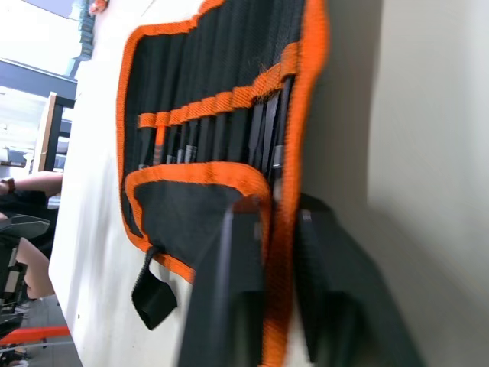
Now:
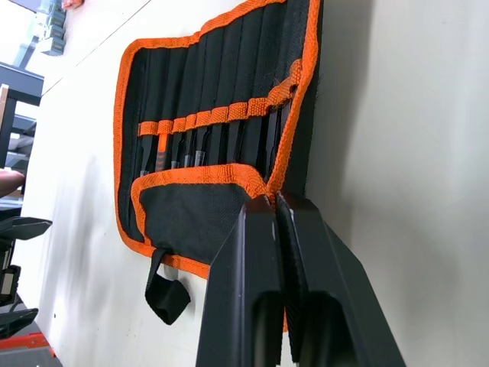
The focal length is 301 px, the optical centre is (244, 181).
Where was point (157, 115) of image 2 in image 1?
[155, 107]
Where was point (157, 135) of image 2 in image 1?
[155, 128]
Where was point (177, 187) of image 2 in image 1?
[167, 184]
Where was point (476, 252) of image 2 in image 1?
out of view
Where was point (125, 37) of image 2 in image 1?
hidden
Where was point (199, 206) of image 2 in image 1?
[190, 207]
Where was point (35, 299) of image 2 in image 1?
[66, 297]
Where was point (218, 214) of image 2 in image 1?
[207, 216]
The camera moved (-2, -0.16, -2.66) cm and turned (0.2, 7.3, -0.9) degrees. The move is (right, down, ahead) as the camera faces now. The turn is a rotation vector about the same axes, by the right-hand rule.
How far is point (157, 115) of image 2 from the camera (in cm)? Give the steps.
Match in image 1: (155, 107)
Lens distortion: small
With the camera's turn undone = (155, 107) rotated by (-0.2, -7.3, 0.9) degrees = (113, 103)
Shift in x = 113 − 157 = -44 px
Pixels from centre = 113 − 244 = -131 px
Depth = (focal length × move right − pixels from centre × move ahead) ÷ shift = (301 × (-2) − (-131) × (-2.66)) ÷ (-44) = (-602 − 348.46) ÷ (-44) = -950.46 ÷ (-44) = 21.6 cm
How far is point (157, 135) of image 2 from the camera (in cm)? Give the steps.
Match in image 1: (155, 128)
Lens distortion: small
With the camera's turn undone = (155, 128) rotated by (-0.2, -7.3, 0.9) degrees = (112, 125)
Shift in x = 112 − 157 = -45 px
Pixels from centre = 112 − 244 = -132 px
Depth = (focal length × move right − pixels from centre × move ahead) ÷ shift = (301 × (-2) − (-132) × (-2.66)) ÷ (-45) = (-602 − 351.12) ÷ (-45) = -953.12 ÷ (-45) = 21.2 cm
